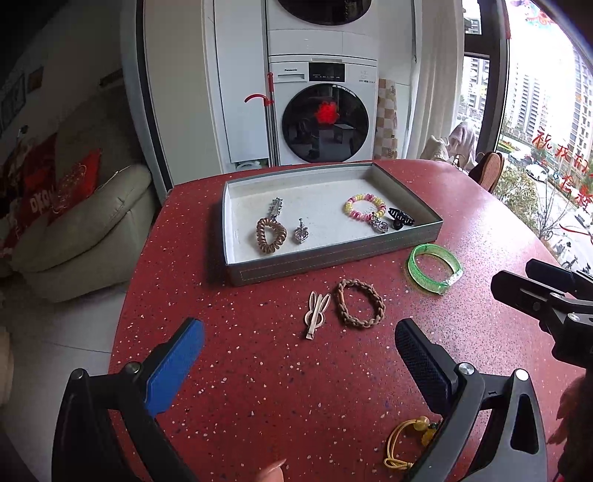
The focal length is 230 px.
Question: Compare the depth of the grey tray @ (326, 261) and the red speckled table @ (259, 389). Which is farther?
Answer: The grey tray

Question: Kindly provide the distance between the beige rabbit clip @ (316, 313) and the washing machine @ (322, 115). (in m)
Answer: Approximately 1.169 meters

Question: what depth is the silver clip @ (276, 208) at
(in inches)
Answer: Approximately 13.3 inches

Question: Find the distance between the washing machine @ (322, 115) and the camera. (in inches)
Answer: Approximately 41.9 inches

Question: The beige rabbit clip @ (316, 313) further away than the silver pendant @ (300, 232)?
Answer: No

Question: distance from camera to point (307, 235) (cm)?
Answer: Approximately 29.6 centimeters

